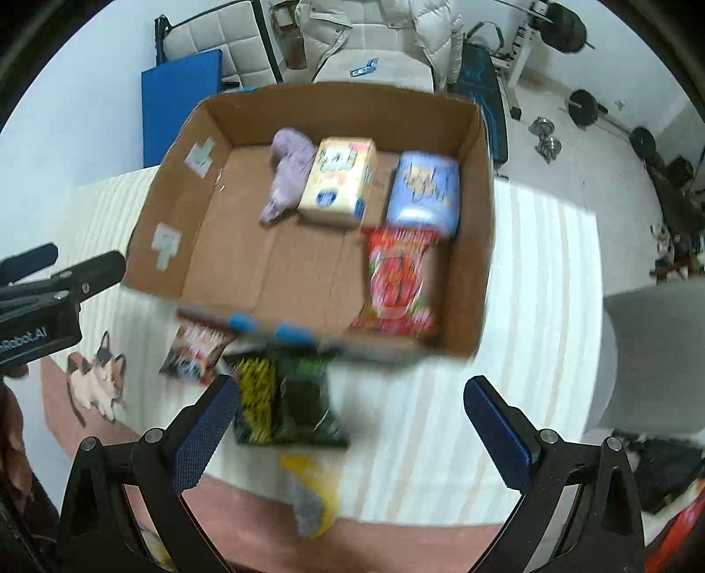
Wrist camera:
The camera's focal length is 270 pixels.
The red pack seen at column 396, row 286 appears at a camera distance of 0.24 meters.
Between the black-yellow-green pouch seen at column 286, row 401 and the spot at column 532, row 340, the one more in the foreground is the black-yellow-green pouch seen at column 286, row 401.
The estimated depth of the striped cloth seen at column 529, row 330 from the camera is 0.27 meters.
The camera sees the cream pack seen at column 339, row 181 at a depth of 0.25 meters.
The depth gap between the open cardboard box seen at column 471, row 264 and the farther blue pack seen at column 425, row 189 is 0.05 meters.
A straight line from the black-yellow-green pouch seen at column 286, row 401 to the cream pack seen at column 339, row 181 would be 0.22 meters long.
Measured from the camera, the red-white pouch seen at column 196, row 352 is 0.26 meters away.
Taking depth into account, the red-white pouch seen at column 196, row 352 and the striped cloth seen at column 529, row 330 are 0.38 meters apart.
